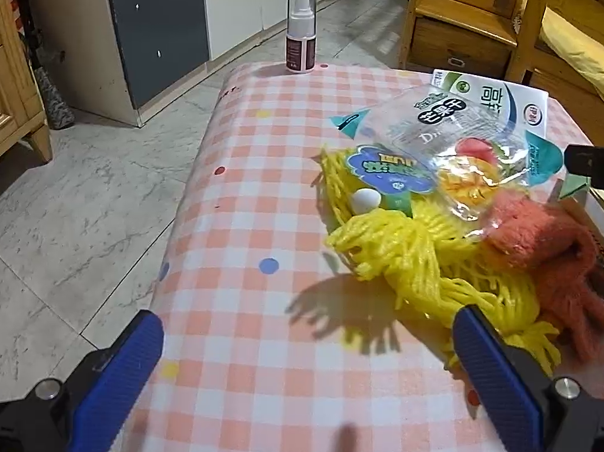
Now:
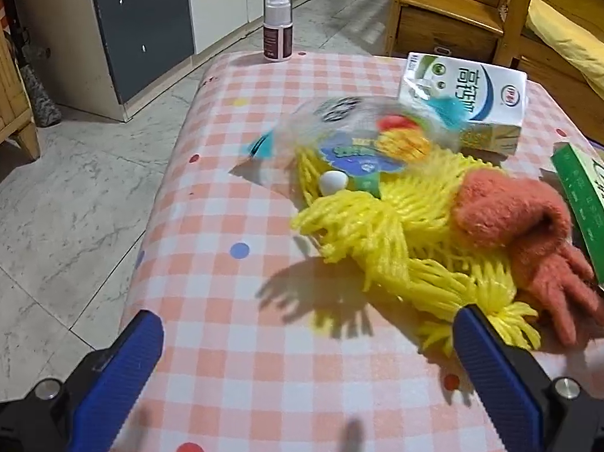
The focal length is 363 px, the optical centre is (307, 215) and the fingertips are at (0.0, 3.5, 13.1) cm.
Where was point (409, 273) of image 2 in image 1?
[440, 291]
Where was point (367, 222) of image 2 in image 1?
[402, 241]
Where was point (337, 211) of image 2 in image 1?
[373, 230]
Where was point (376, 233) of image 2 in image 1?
[410, 252]
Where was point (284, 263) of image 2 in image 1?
[313, 279]
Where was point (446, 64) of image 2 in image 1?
[470, 82]
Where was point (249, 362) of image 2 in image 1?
[279, 377]
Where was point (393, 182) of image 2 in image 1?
[423, 201]
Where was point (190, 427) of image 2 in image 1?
[220, 442]
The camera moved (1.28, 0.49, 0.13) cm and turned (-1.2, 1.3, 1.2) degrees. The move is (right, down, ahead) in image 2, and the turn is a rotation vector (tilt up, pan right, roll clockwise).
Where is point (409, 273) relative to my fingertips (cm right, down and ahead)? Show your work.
Same point in image 1: (440, 291)
Lens distortion: too large to triangulate
Estimated depth ≈ 17.6 cm
Right of the camera ≈ 5.2 cm
Down from the camera ≈ 2.9 cm
From the fingertips = (right, down, depth) - fingertips = (5.2, 2.9, 17.6) - (0.0, 3.5, 13.1) = (5.2, -0.6, 4.5) cm
Between the fingers? no
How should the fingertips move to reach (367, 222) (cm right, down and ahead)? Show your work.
Same point in image 1: (402, 241)
Lens distortion: small
With the camera's turn undone = (402, 241) rotated by (1.2, -1.3, -1.2) degrees = (394, 231)
Disparity in x = 394 - 367 = 27 px
Pixels from centre = 394 - 307 = 87 px
Depth = (focal length × move right - pixels from centre × move ahead) / disparity = (363 × 1.28 - 87 × 0.13) / 27 = (464.64 - 11.31) / 27 = 453.33 / 27 = 16.8 cm
Right of the camera = (x - centre x) × depth / focal length = (367 - 307) × 16.8 / 363 = 2.8 cm
Down from the camera = (y - centre y) × depth / focal length = (222 - 215) × 16.8 / 363 = 0.3 cm
From the fingertips = (right, down, depth) - fingertips = (2.8, 0.3, 16.8) - (0.0, 3.5, 13.1) = (2.8, -3.2, 3.7) cm
Between the fingers? no
